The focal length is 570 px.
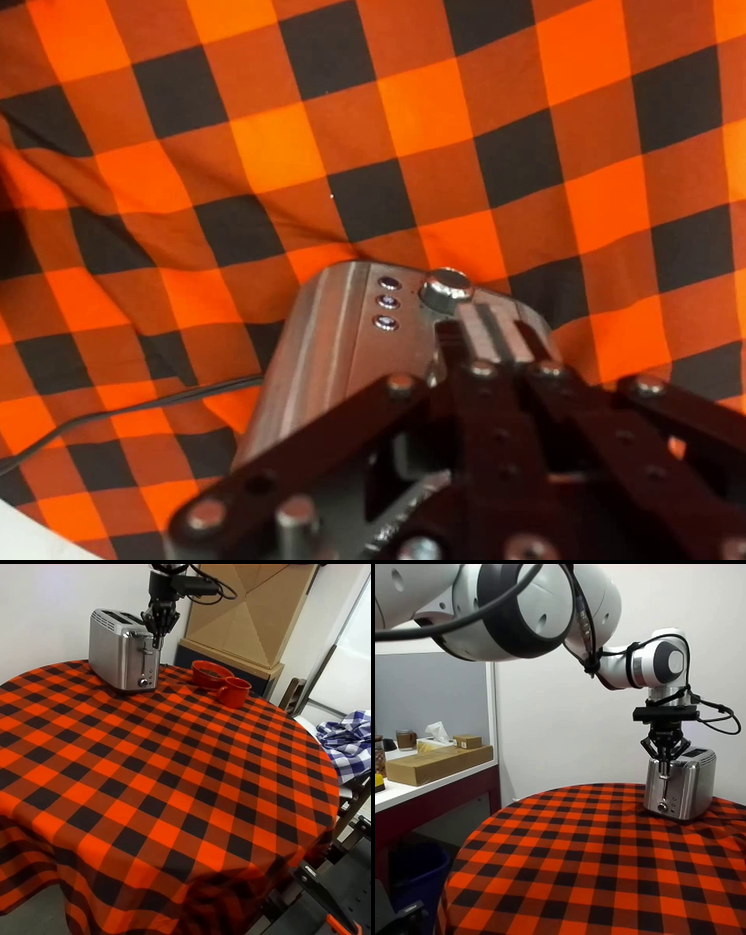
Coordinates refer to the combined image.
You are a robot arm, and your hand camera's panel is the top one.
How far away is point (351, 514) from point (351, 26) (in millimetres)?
243

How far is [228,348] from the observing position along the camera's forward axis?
0.348 metres

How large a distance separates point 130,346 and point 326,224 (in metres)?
0.151

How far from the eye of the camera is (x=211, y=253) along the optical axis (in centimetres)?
32.8

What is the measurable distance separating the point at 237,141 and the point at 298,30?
0.212ft

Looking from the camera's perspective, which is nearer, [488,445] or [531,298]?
[488,445]

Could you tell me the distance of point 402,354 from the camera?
237mm

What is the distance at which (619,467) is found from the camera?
0.298 ft

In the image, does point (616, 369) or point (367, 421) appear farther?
point (616, 369)

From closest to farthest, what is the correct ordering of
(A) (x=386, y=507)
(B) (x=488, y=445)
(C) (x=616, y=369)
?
(B) (x=488, y=445) < (A) (x=386, y=507) < (C) (x=616, y=369)

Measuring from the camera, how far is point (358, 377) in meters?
0.221

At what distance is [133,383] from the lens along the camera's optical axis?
367 mm

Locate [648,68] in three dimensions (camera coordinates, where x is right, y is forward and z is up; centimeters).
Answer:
(13.4, 27.7, 10.3)

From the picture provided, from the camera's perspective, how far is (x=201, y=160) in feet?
1.020

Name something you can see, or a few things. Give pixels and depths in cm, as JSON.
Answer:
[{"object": "round silver knob", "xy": [447, 283], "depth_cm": 26.9}]

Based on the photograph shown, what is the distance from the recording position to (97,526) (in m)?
0.415

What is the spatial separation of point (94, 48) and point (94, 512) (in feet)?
1.032

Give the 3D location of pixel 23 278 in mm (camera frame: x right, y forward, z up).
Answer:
(-212, 347, 1)
